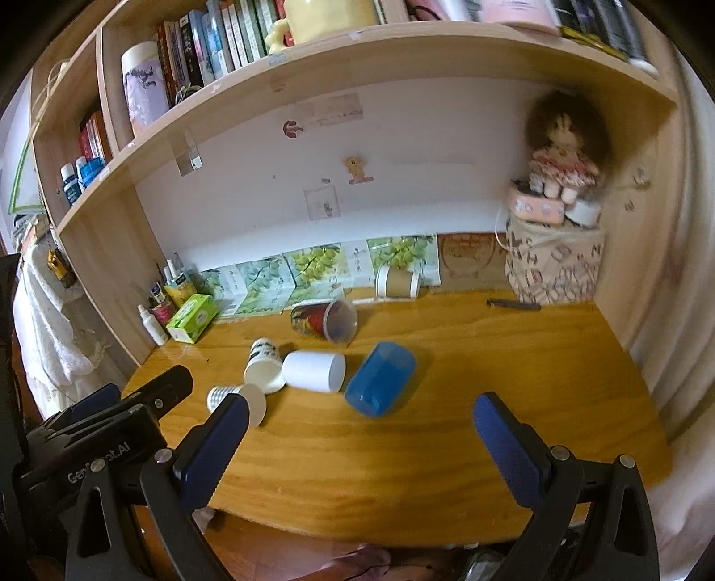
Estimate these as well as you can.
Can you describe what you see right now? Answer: I see a wooden desk with several cups lying on it, a doll on a patterned box or bag at the back right, a curved shelf of books and other items above, and black robot grippers in the foreground.
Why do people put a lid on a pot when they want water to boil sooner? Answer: A lid traps heat and steam, so the water heats up faster.
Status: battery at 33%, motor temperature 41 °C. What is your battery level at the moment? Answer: My battery level is 33%.
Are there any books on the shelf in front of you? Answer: Yes, there are books standing on the shelf.
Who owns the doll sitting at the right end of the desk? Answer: I can't tell from the photo who owns the doll.
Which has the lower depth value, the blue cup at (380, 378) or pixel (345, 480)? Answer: pixel (345, 480)
